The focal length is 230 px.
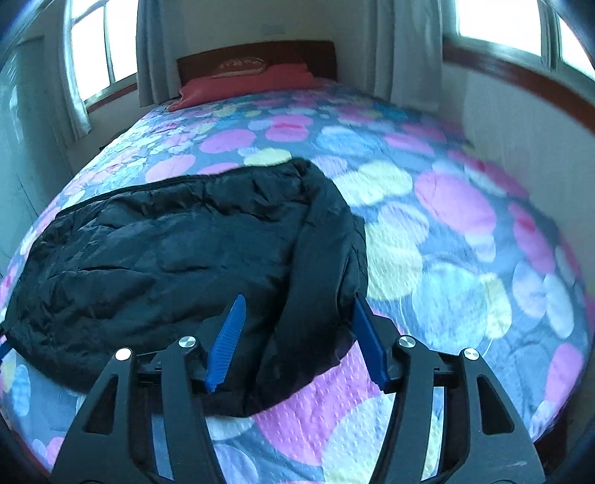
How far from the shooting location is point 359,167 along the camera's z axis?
1.311 ft

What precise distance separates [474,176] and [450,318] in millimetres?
376

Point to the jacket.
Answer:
(178, 253)

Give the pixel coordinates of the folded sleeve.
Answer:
(319, 260)

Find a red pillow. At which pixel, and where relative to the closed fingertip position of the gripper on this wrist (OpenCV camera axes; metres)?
[245,86], offset (-0.331, -0.970, 0.993)

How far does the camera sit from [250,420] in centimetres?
13.6

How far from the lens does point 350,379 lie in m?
0.16

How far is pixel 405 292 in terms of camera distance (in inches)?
8.64

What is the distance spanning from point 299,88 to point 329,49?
2.272 feet

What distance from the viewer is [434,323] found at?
0.624 ft

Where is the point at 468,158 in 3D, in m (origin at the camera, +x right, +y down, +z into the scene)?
(0.439, -0.215, 0.449)

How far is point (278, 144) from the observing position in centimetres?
48.8

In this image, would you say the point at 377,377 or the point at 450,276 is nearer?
the point at 377,377

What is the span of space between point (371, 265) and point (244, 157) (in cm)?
34.8

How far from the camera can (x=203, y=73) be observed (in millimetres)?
1278

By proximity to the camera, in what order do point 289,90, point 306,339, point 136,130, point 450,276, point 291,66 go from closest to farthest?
point 306,339, point 450,276, point 136,130, point 289,90, point 291,66

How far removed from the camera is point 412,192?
341 millimetres

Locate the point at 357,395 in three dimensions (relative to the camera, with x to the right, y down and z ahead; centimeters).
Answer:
(4.6, 12.3, 14.8)

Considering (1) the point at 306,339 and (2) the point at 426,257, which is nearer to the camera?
(1) the point at 306,339

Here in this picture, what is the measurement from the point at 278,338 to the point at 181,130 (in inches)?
33.11
